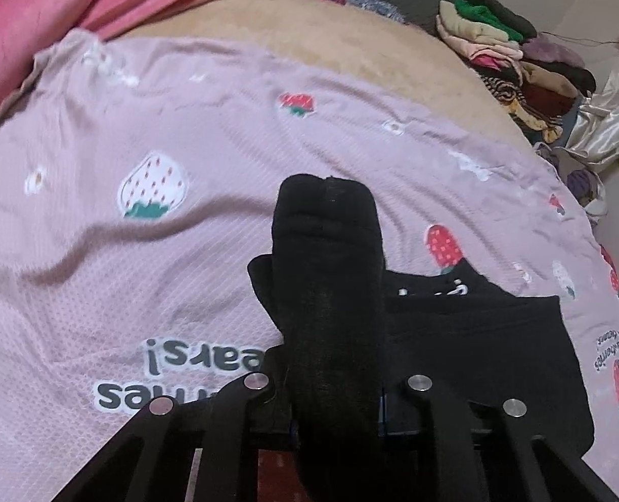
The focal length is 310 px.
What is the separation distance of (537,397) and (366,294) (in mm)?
271

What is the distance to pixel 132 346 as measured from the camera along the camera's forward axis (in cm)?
16.6

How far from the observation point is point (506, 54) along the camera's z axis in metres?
1.076

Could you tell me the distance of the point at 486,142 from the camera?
51.6 cm

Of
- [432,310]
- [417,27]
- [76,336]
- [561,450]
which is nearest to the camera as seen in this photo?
[561,450]

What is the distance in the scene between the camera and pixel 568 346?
0.265 meters

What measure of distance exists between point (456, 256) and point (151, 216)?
0.973ft

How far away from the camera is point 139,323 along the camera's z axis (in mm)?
175

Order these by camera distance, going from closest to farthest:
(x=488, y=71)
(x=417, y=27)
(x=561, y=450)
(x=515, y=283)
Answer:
(x=561, y=450)
(x=515, y=283)
(x=488, y=71)
(x=417, y=27)

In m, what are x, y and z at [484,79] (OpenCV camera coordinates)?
(0.846, -0.857, 1.189)

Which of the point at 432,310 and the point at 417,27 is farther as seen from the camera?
the point at 417,27

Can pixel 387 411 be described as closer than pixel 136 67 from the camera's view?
Yes

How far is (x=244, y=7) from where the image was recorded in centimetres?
67.1

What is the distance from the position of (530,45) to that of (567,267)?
4.940 ft

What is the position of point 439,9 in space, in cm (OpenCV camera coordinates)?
(72.2, -141.6, 128.7)

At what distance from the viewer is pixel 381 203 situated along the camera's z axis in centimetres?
31.3

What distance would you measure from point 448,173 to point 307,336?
1.290ft

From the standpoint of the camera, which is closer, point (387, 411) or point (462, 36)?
point (387, 411)

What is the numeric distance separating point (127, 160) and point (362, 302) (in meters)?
0.234

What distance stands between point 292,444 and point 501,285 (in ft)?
1.097

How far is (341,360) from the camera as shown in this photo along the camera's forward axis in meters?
0.087

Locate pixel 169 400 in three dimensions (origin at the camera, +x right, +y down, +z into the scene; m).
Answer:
(-0.040, 0.041, 0.073)

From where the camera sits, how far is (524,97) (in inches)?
48.56
